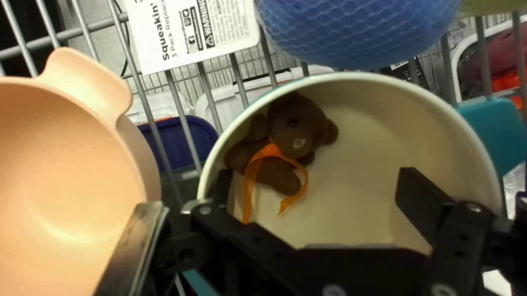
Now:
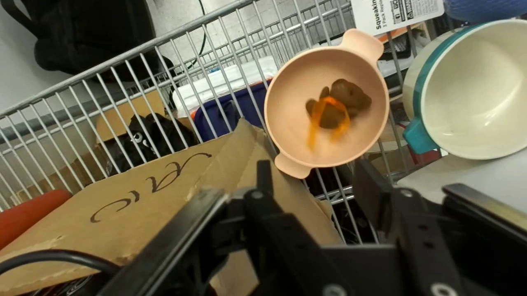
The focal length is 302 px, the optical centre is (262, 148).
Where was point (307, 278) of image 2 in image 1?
on the gripper
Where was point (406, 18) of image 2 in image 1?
[205, 45]
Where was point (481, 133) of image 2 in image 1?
hidden
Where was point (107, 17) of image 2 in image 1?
out of view
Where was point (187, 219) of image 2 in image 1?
on the gripper
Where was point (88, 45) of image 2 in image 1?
out of view
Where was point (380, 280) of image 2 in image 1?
on the gripper
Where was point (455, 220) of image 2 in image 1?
on the gripper
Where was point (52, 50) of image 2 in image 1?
out of view
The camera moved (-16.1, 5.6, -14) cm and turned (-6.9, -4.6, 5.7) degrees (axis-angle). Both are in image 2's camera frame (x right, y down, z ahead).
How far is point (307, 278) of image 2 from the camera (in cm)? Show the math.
Match in image 1: it moves with the camera, so can't triangulate
Depth ≈ 7.5 cm
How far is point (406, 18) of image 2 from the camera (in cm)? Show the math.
Match in image 1: (205, 45)
Lens distortion: small
With the camera's turn undone = (205, 45) rotated by (6.9, 4.6, -5.7) degrees = (216, 10)
Parallax in x = 216 − 406 = -190 px
Pixels from centre = 216 − 262 = -46 px
Depth = (focal length × move right − pixels from centre × move ahead) / parallax = (302 × (-16.1) − (-46) × (-14)) / (-190) = (-4862.2 − 644) / (-190) = -5506.2 / (-190) = 29.0 cm
